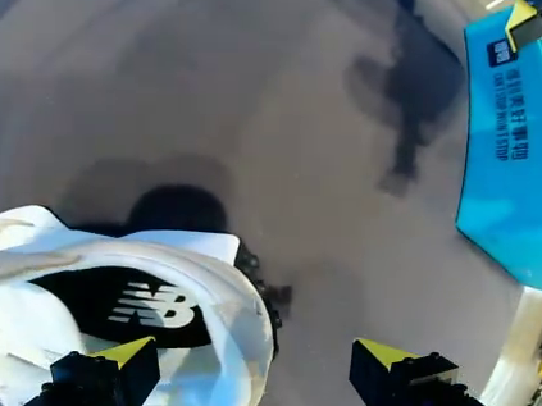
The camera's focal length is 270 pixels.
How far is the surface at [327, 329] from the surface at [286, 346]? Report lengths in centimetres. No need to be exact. ~4 centimeters
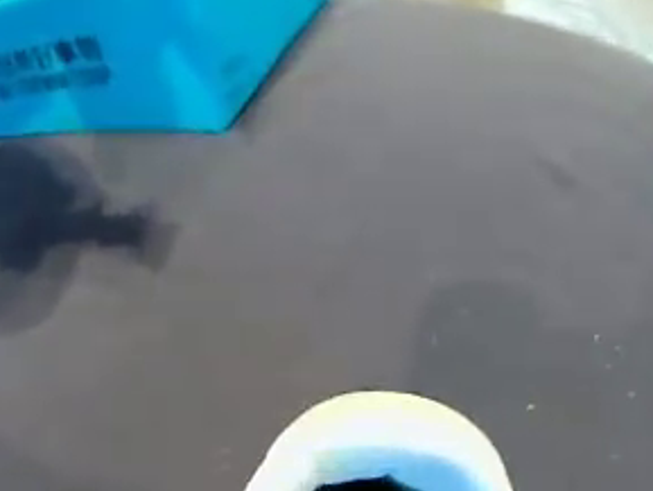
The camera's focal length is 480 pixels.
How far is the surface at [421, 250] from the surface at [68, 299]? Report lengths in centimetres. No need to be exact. ~20 centimeters
